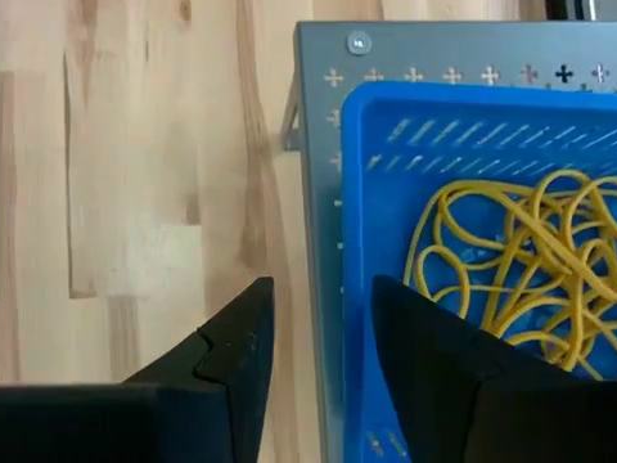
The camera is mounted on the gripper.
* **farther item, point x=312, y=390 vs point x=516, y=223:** Point x=312, y=390
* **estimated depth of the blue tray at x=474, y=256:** 15.6 cm
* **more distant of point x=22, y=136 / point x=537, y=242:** Point x=22, y=136
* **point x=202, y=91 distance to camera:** 29.0 cm
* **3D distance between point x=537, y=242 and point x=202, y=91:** 23.2 cm
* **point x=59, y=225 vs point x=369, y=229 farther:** Point x=59, y=225
